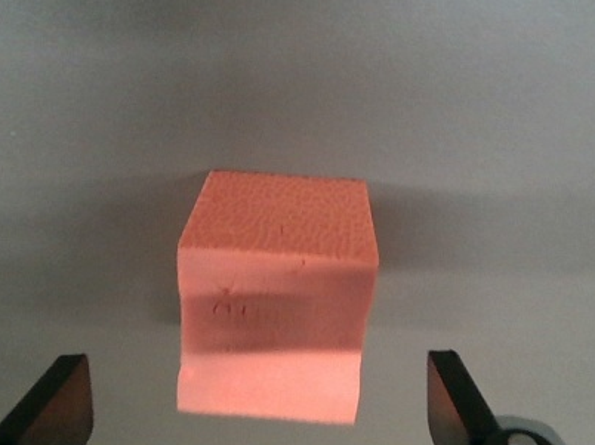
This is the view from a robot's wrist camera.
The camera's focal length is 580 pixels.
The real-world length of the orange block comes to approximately 0.082 m.
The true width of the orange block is 0.057 m.
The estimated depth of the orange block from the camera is 0.167 m.
